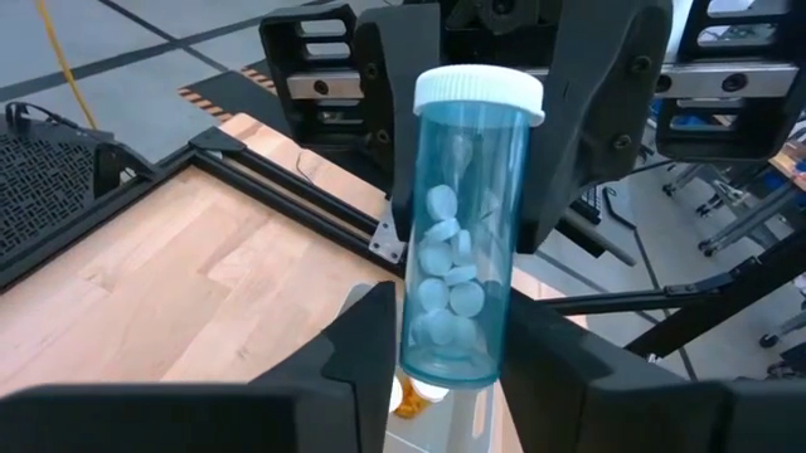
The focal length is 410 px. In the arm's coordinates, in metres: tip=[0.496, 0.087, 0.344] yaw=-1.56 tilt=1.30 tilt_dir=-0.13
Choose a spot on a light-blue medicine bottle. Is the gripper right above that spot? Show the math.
Light-blue medicine bottle: at (460, 239)
Going straight down, the gripper lands at: (443, 301)
Error right in the image ≈ -0.013 m (as if seen from straight overhead; perspective puts the point's pixel right of the landing spot)
Error up in the image ≈ -0.012 m (as if seen from straight overhead; perspective puts the point's pixel above the landing spot)
Image right, in the arm's axes = (cos(yaw), sin(yaw)) = (cos(-1.56), sin(-1.56)) = (0.011, -1.000)
Image up, in the arm's axes = (-sin(yaw), cos(yaw)) = (1.000, 0.011)
Move = error right × image right + error up × image up = -0.013 × (0.011, -1.000) + (-0.012) × (1.000, 0.011) = (-0.012, 0.013) m
Target = tip + move = (0.496, 0.087) + (-0.012, 0.013) = (0.484, 0.100) m
Distance to move = √((-0.012)² + 0.013²) = 0.018 m
Lined up (within 0.02 m)? 0.018 < 0.02, so yes
